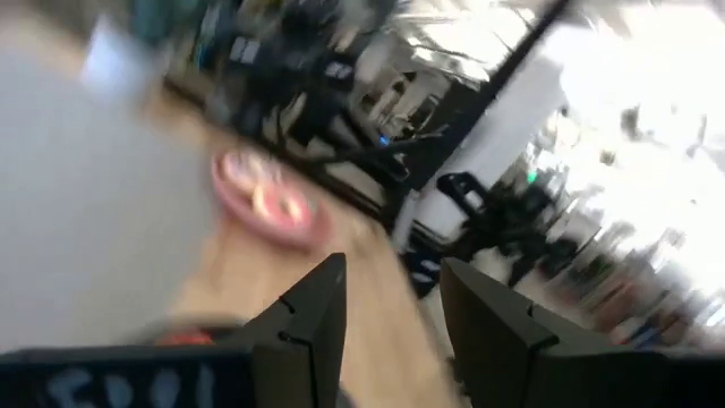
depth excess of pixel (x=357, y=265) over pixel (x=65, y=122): 0.146 metres
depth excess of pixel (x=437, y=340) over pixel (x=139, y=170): 0.091 metres
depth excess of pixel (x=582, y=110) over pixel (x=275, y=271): 2.923 metres
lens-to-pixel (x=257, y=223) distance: 0.438 metres
